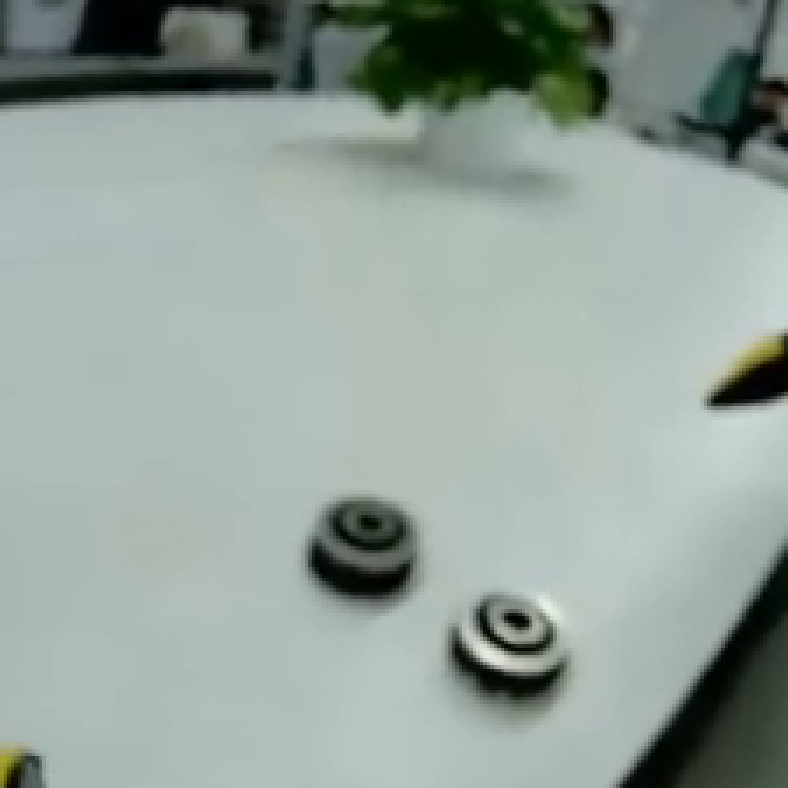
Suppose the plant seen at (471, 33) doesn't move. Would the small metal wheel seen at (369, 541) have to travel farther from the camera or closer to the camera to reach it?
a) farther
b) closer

a

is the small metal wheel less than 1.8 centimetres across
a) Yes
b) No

b

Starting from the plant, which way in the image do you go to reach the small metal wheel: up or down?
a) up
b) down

b

